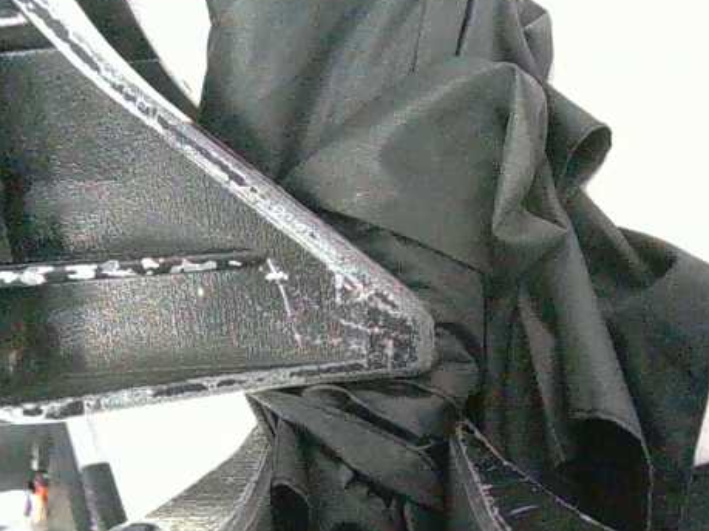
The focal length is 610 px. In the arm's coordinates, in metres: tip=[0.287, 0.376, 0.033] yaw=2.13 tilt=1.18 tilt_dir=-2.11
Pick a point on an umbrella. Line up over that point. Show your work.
Umbrella: pixel (397, 101)
Where the gripper would land: (371, 419)
Error right in the image ≈ 0.032 m
Error up in the image ≈ 0.063 m
Image right, in the arm's axes = (cos(yaw), sin(yaw)) = (cos(2.13), sin(2.13)) = (-0.531, 0.848)
Image up, in the arm's axes = (-sin(yaw), cos(yaw)) = (-0.848, -0.531)
Move = error right · image right + error up · image up = 0.032 · (-0.531, 0.848) + 0.063 · (-0.848, -0.531) = (-0.070, -0.006) m
Goal = tip + move = (0.287, 0.376) + (-0.070, -0.006) = (0.217, 0.370) m
Distance to move = √((-0.070)² + (-0.006)²) = 0.070 m
Lined up before the move (within 0.02 m)? 0.070 ≥ 0.02, so no
